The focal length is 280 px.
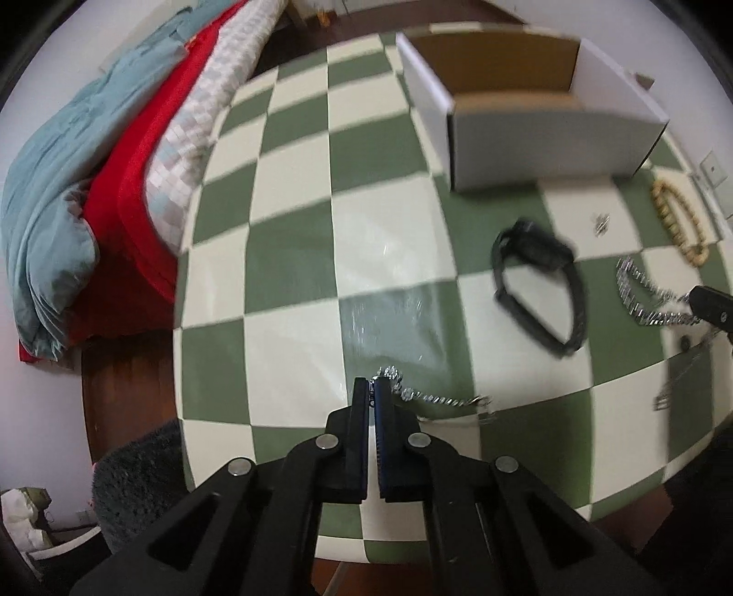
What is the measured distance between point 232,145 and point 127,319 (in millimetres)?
512

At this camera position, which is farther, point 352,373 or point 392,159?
point 392,159

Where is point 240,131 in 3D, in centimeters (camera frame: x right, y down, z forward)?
(-15.0, -20.9, 25.3)

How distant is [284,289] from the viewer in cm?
18.7

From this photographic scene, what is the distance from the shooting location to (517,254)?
0.150 m

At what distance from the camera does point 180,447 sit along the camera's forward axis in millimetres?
210

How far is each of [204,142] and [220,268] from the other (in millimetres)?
268

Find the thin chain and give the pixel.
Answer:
(431,399)

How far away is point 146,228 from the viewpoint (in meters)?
0.273

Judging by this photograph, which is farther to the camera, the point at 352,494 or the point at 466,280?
the point at 466,280

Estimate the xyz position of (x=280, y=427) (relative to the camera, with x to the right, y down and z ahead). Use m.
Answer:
(-0.058, 0.077, 0.167)

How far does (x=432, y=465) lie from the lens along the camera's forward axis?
6.6cm

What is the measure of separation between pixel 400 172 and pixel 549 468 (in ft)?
0.718

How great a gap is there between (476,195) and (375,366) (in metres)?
0.128

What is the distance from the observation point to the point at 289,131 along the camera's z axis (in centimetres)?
22.8

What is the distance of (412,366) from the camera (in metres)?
0.155

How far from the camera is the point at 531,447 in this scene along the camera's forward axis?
0.127 m

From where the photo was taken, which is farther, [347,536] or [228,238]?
[228,238]
